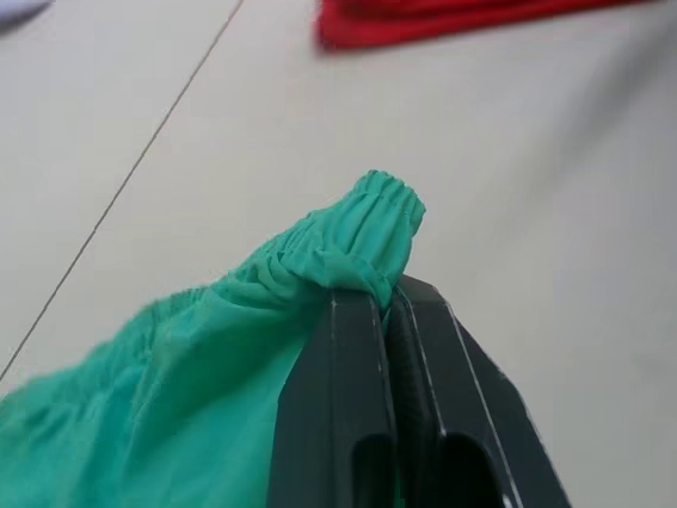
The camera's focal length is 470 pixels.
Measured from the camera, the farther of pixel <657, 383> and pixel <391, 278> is pixel <657, 383>.
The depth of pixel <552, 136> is 9.5 inches.
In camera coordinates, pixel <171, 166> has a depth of 12.3 inches.
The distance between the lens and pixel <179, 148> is 12.7 inches.
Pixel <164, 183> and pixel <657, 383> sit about 10.9 inches from each other.
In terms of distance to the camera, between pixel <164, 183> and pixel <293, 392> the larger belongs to pixel <164, 183>.
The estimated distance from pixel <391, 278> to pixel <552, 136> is 7.7 inches.
